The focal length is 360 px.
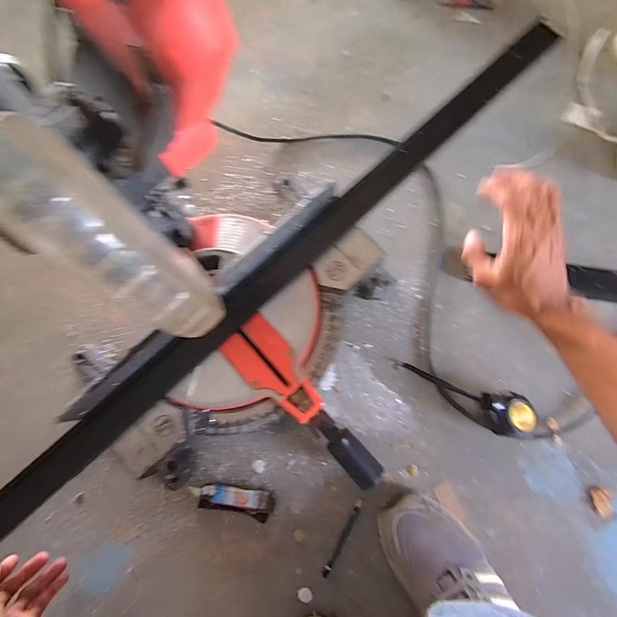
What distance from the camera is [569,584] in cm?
47.5

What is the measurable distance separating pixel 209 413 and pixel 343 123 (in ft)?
1.67

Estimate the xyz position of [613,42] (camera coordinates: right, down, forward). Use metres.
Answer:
(0.517, -0.452, 0.614)

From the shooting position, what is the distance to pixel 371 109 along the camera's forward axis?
2.041 feet

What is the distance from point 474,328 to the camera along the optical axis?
0.54 meters

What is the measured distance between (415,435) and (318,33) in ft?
2.31

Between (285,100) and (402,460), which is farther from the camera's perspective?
(285,100)

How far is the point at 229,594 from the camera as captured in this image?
0.49 m

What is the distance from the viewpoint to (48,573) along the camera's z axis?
0.45m

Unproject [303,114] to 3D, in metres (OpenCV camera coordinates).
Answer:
(-0.009, -0.335, 0.624)

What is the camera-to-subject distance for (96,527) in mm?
512

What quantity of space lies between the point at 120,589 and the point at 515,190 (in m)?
0.70

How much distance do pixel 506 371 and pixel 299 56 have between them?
632mm

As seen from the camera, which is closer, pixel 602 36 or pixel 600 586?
pixel 600 586

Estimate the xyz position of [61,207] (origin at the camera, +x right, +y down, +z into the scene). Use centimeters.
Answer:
(-10.5, -4.3, 15.3)

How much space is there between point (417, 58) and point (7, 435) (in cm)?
92.1

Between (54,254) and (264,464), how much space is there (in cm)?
43.9

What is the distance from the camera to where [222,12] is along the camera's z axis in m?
0.15

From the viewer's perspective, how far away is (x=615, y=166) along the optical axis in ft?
1.91

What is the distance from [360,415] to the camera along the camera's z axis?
1.739ft

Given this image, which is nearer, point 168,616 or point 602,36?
point 168,616
